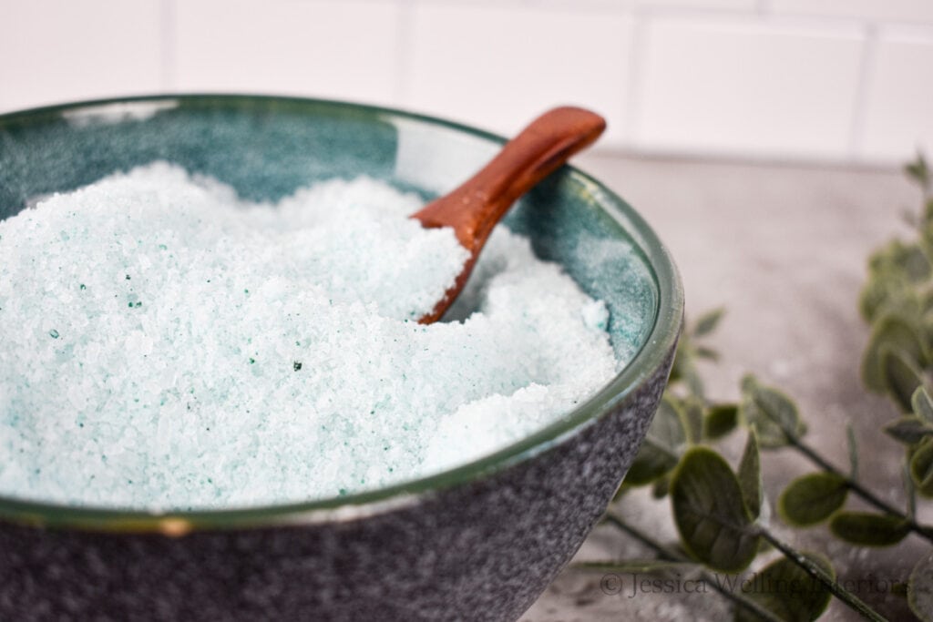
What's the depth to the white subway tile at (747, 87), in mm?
Approximately 969 mm.
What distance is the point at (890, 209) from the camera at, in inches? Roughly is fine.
Approximately 36 in.
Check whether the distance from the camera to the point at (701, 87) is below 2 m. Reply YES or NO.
YES.
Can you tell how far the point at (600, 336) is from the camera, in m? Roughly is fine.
Approximately 0.54 m.
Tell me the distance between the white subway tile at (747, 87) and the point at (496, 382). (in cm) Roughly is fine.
Approximately 52 cm.
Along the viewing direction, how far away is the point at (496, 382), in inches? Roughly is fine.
Approximately 20 in.
